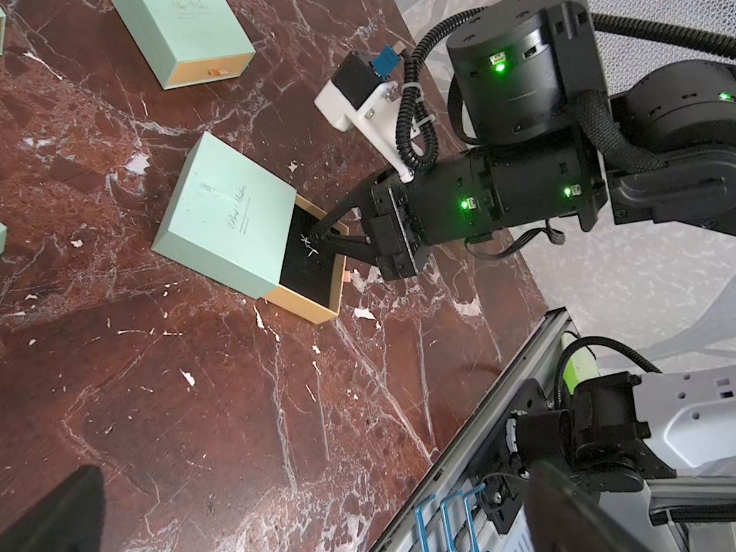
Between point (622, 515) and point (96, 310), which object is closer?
point (96, 310)

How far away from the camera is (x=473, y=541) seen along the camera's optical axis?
419 mm

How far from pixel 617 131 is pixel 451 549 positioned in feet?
1.125

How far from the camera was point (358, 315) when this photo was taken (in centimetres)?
42.5

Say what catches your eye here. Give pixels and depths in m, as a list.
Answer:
- earring (309, 245): 0.374 m

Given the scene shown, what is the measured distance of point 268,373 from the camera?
332 mm

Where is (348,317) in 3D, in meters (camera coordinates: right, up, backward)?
(-0.022, -0.037, -0.413)

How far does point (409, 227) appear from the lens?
0.301 m

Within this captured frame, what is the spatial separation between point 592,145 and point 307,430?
0.893 ft

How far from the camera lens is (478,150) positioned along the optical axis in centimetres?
28.7

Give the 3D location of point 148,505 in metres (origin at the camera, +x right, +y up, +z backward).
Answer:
(-0.133, -0.129, -0.247)

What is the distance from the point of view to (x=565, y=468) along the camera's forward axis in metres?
0.472

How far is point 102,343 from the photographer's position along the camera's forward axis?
0.826ft

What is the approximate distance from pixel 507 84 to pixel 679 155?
0.290 feet

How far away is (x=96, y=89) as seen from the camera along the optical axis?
0.296 metres

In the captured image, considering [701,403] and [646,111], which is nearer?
[646,111]

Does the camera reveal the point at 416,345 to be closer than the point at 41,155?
No

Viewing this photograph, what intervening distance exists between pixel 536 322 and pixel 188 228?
57.0 centimetres
